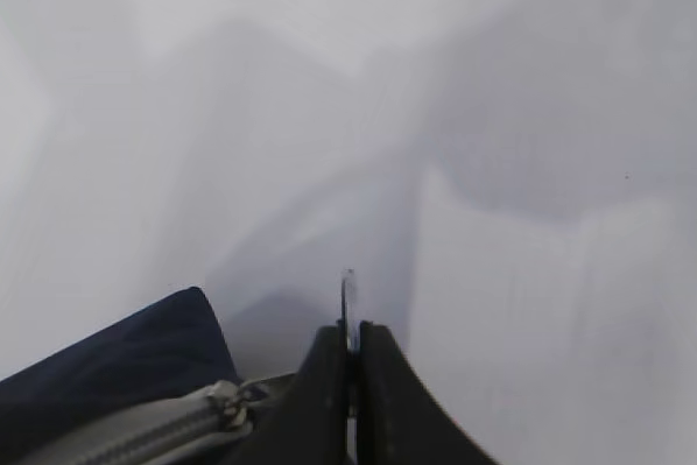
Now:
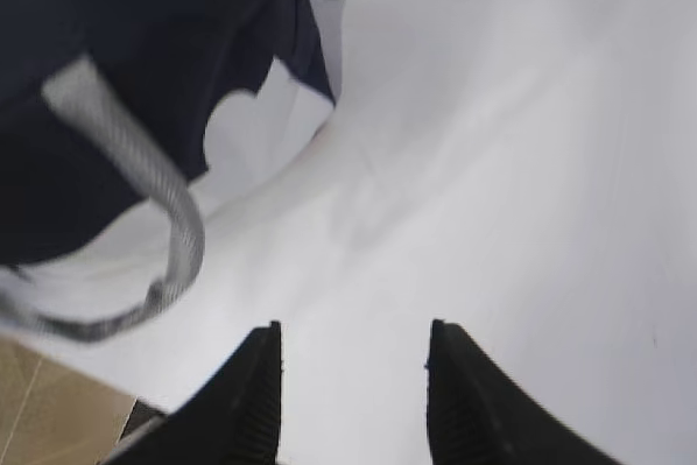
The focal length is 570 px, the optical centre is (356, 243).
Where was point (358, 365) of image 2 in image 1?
out of view
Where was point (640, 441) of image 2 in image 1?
out of view
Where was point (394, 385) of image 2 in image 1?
out of view
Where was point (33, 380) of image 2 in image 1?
out of view
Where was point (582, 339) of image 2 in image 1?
out of view
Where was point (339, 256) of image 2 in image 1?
out of view
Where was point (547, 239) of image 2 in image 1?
out of view
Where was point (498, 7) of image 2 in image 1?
[677, 336]
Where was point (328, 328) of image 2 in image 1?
out of view
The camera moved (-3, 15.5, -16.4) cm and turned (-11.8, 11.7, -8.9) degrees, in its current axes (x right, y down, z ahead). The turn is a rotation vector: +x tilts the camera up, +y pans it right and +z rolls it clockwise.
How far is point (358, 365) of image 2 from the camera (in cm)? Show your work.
Match in image 1: out of view, so can't triangulate
Estimated depth ≈ 37.9 cm
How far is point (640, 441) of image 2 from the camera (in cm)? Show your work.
Match in image 1: out of view, so can't triangulate
Estimated depth ≈ 34.9 cm
